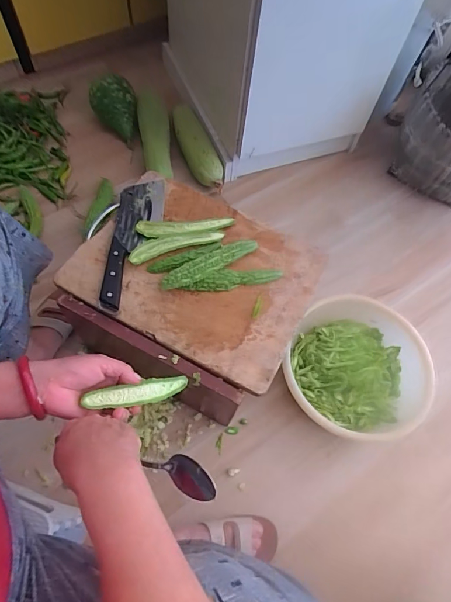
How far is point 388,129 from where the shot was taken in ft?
3.84

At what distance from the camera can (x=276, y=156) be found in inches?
40.41

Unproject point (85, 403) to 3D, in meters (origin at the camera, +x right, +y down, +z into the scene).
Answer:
(-0.157, 0.115, 0.431)

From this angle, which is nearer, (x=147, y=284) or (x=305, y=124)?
(x=147, y=284)

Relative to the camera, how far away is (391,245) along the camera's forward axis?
3.348 feet

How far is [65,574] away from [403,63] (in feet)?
4.05

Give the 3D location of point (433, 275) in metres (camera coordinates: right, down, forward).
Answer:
(0.537, -0.065, 0.989)

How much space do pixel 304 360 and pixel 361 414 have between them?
0.15m

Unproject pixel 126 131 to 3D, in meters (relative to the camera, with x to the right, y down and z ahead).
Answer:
(-0.276, -0.473, 1.069)

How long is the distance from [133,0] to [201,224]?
96.0 cm

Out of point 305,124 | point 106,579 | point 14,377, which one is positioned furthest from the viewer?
point 305,124

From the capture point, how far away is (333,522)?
2.367 ft

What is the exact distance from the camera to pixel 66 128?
3.614 ft

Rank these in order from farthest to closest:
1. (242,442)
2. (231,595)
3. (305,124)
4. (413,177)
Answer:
(305,124), (413,177), (242,442), (231,595)

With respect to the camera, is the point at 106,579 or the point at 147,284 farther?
the point at 147,284

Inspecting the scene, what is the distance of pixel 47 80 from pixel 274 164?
0.77m

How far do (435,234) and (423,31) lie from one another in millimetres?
484

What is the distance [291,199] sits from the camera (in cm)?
102.1

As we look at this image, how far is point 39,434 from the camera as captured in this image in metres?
0.73

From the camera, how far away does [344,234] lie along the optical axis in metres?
1.02

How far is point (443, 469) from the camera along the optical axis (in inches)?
30.13

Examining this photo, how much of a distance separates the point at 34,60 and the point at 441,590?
164.4 centimetres

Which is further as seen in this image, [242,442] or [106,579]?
[242,442]
